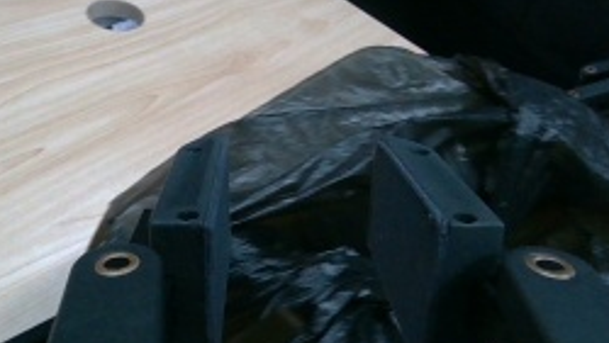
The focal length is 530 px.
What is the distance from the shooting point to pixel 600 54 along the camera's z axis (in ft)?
3.931

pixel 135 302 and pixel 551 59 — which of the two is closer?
pixel 135 302

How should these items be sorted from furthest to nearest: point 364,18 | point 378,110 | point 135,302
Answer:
point 364,18 → point 378,110 → point 135,302

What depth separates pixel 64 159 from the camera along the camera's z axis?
32.9 centimetres

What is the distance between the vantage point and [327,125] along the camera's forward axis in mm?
191

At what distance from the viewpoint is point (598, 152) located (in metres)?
0.204

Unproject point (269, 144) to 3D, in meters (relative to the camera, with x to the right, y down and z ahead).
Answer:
(-0.012, -0.009, 0.179)

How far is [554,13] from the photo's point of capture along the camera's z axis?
3.996 ft

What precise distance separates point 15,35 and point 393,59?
31.6 cm

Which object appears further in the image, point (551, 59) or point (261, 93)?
point (551, 59)

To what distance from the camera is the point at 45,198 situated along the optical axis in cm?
30.6

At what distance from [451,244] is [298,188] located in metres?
0.092

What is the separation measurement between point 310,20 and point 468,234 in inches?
19.58

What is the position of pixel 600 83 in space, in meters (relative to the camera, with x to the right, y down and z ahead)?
(0.156, -0.047, 0.295)

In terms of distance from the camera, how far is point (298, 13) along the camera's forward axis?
1.801 ft

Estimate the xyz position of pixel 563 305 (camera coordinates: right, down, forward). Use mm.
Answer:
(31, 16, 66)

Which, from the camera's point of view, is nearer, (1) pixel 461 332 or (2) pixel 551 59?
(1) pixel 461 332

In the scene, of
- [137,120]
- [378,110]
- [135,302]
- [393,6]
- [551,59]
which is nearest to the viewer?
[135,302]

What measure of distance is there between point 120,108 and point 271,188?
0.251m

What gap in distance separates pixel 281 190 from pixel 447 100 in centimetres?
8.6

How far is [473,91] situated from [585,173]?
0.166ft

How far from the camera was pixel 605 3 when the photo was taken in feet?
3.787

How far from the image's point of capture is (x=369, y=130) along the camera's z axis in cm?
19.2
